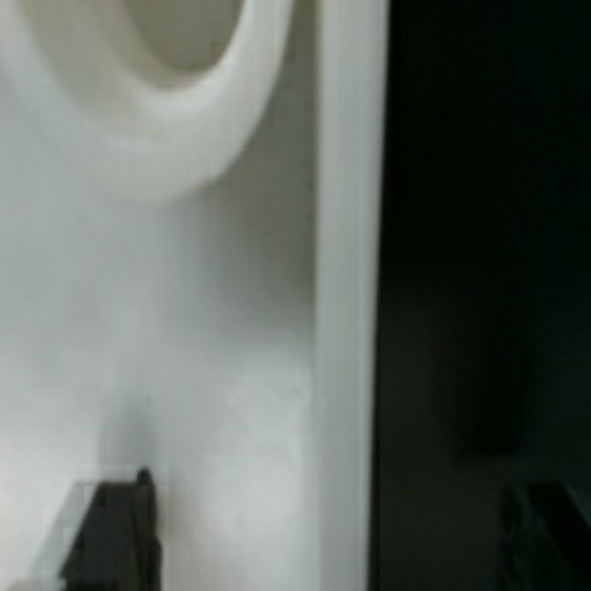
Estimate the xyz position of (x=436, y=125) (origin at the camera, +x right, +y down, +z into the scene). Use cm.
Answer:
(2.5, -1.7, 7.5)

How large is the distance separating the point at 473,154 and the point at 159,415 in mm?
66

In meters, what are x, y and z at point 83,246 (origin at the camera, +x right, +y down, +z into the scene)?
(-0.039, -0.004, 0.075)

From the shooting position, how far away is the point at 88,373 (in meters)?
0.08

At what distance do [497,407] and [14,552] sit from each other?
0.345 ft

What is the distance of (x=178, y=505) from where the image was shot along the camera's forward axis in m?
0.09

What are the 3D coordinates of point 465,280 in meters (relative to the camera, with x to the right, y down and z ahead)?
(0.033, -0.001, 0.082)

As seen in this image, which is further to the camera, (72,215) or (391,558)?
(391,558)

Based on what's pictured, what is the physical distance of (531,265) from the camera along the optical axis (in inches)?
3.22

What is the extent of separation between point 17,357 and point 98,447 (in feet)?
0.06

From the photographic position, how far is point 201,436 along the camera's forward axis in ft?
0.28

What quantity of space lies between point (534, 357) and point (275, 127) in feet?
0.20

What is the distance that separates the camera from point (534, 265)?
0.08 m

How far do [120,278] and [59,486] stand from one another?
1.21 inches

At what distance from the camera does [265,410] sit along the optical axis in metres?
0.08

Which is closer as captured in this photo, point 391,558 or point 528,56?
point 528,56

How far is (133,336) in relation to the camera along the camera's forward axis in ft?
0.26

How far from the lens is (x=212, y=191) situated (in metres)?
0.07

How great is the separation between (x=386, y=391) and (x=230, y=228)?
0.04 metres

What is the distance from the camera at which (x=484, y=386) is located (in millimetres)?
87
